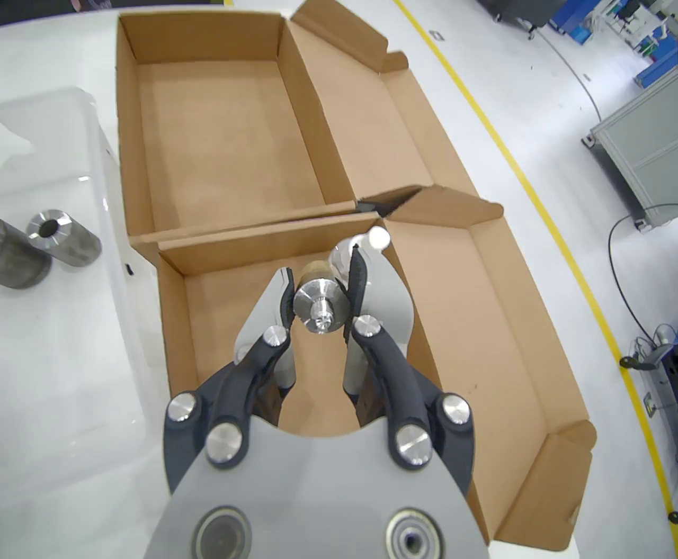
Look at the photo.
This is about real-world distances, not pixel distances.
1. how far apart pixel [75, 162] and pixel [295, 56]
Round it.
30 cm.
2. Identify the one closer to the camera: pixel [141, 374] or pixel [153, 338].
Pixel [141, 374].
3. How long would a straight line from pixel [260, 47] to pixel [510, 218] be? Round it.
145 cm.
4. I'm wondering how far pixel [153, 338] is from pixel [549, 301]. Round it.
163 cm.
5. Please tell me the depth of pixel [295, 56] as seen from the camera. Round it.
33 cm.
